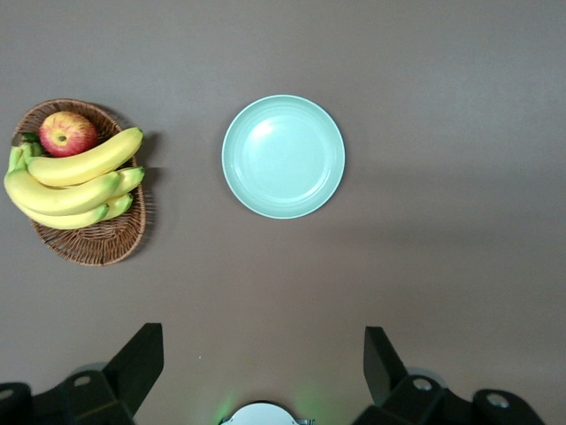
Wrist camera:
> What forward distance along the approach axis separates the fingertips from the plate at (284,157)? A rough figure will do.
42 centimetres
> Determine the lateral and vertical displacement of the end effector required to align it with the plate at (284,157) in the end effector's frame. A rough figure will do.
Right: 1 centimetre / up: 12 centimetres
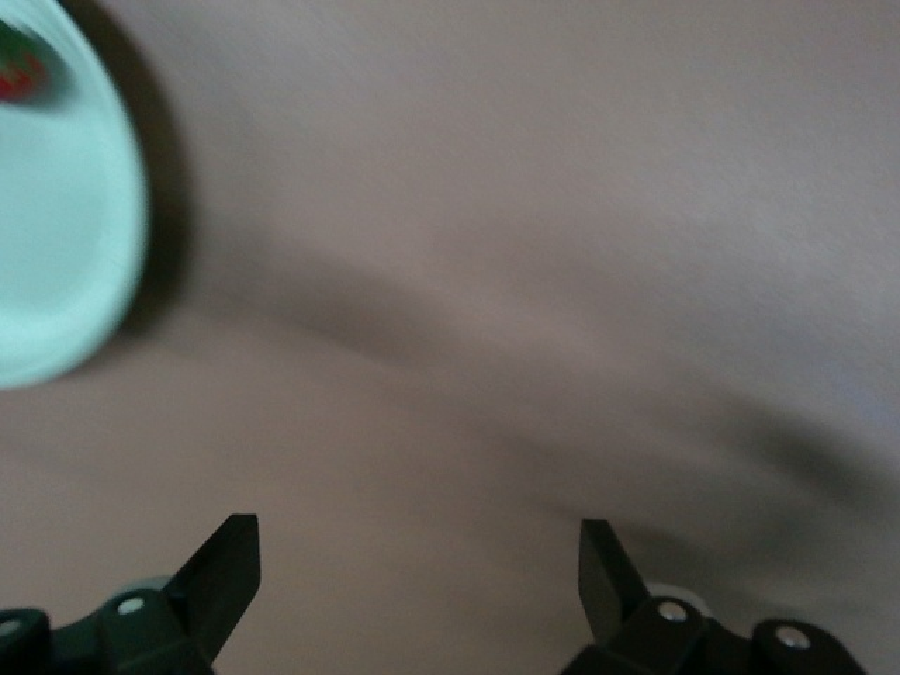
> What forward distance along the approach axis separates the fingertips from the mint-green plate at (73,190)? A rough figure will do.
9 centimetres
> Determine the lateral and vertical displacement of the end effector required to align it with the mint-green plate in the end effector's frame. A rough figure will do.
Left: 16 centimetres / up: 12 centimetres
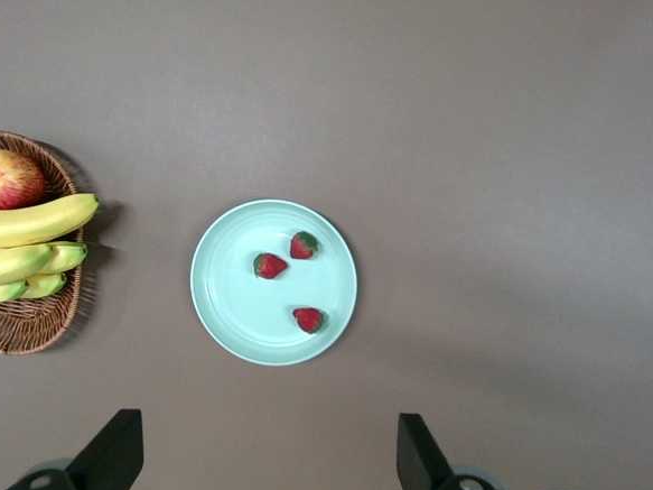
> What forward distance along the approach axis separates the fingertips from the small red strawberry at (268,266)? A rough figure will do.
35 centimetres
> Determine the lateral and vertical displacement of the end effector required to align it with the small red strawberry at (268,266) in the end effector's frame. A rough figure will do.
Left: 2 centimetres / up: 4 centimetres
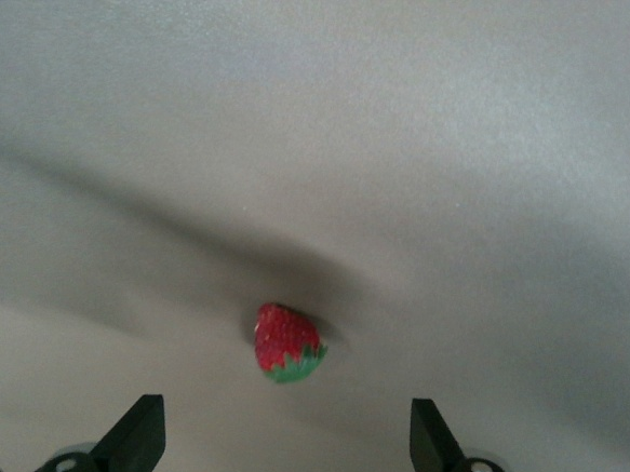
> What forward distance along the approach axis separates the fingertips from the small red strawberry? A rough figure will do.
2 centimetres
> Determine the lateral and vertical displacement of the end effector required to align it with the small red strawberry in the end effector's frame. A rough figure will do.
Right: 0 centimetres / up: 2 centimetres
